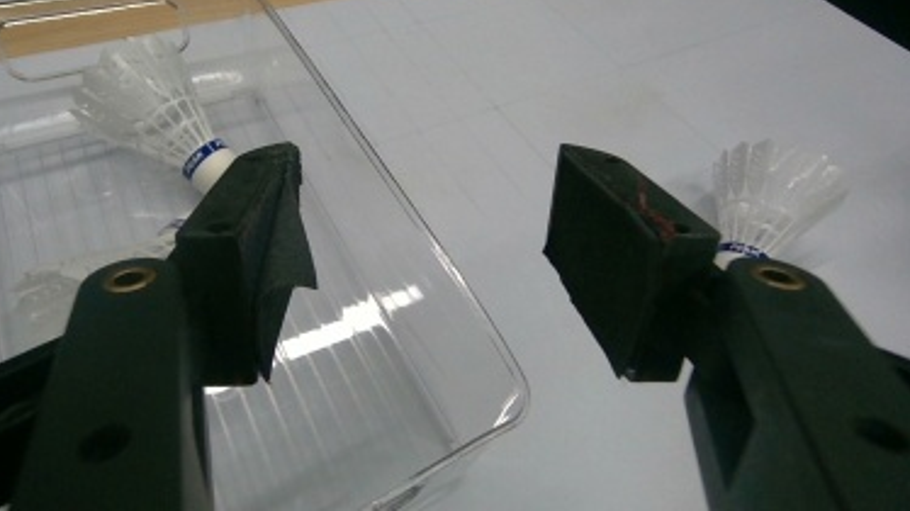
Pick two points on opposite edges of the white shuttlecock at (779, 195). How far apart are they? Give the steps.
Real size ~ 5.2 cm
Edge pixels: (778, 146), (781, 245)
Size in pixels = sqrt((781 - 778)**2 + (245 - 146)**2) = 99 px
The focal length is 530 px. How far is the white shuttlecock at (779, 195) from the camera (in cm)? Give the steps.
Depth = focal length * real size / size in pixels = 530 * 5.2 / 99 = 27.8 cm
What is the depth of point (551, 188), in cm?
31.1
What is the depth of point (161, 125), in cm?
24.9
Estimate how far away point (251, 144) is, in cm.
30.2
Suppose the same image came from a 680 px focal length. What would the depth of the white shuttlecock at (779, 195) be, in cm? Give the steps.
Depth = focal length * real size / size in pixels = 680 * 5.2 / 99 = 35.7 cm
